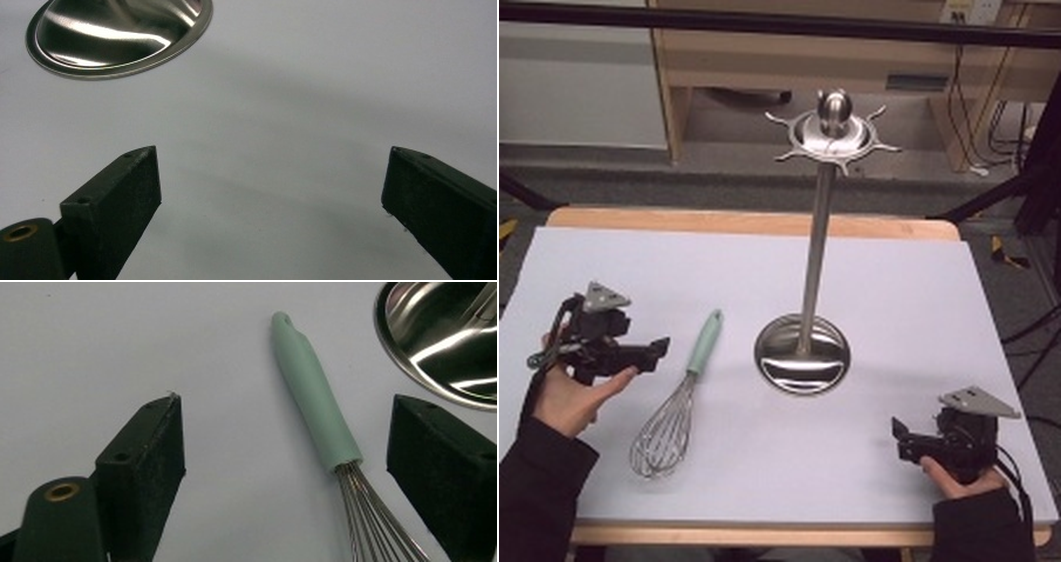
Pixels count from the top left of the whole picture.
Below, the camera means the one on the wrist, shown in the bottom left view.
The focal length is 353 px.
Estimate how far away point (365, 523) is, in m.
0.189
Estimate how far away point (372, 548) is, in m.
0.187
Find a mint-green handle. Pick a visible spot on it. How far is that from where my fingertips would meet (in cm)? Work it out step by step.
Where the fingertips would meet: pixel (279, 423), depth: about 11.4 cm
Mint-green handle: pixel (316, 403), depth: about 21.0 cm
Forward = object depth - fingertip depth = 21.0 - 11.4 = 9.6 cm
Right of the fingertips: about 3.0 cm
Down from the fingertips: about -0.5 cm
Distance = sqrt(forward^2 + right^2 + down^2) = sqrt(9.6^2 + 3.0^2 + (-0.5)^2) = 10.1 cm
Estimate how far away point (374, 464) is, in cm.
21.8
